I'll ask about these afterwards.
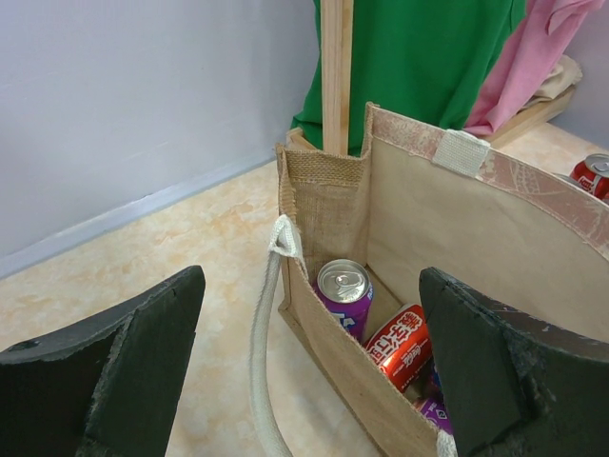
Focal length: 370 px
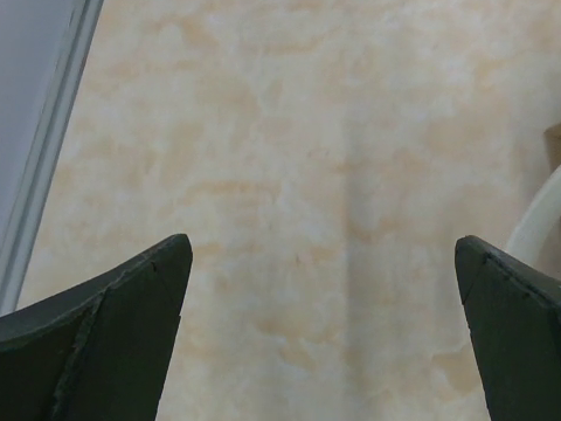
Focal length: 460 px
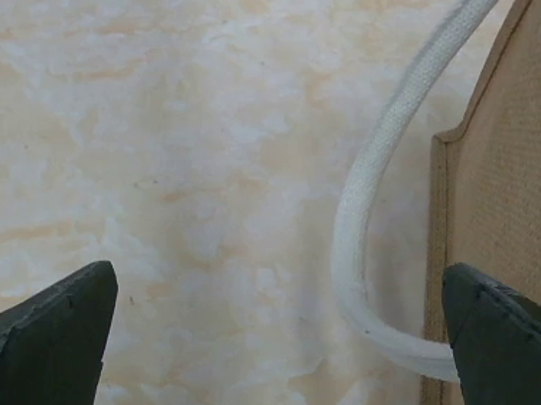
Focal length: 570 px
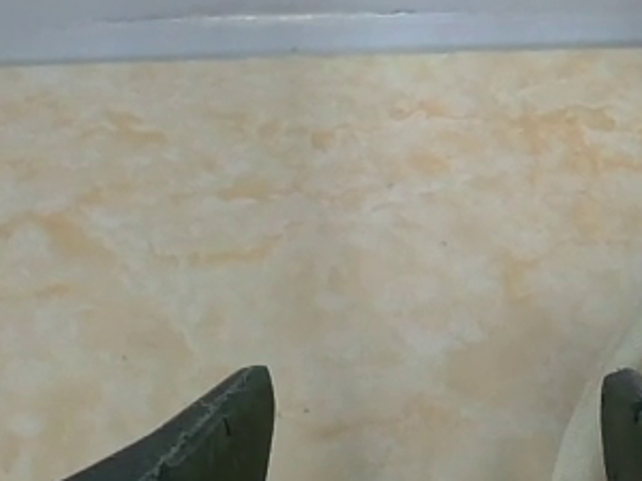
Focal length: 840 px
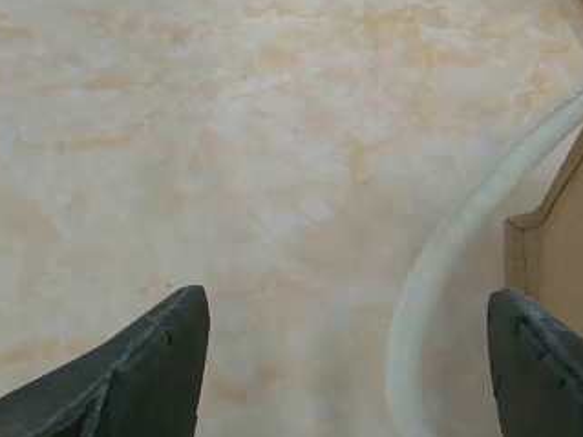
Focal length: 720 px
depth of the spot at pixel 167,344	0.119 m
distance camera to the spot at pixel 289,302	0.420 m
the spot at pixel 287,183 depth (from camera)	0.466 m
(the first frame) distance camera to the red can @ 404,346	0.386 m
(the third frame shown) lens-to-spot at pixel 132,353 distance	0.353 m
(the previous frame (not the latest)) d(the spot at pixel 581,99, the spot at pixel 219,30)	0.276 m
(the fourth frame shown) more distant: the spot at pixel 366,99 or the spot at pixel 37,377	the spot at pixel 366,99
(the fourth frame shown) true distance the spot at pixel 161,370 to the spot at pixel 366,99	0.253 m
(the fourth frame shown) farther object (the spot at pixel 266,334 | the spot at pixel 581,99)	the spot at pixel 581,99
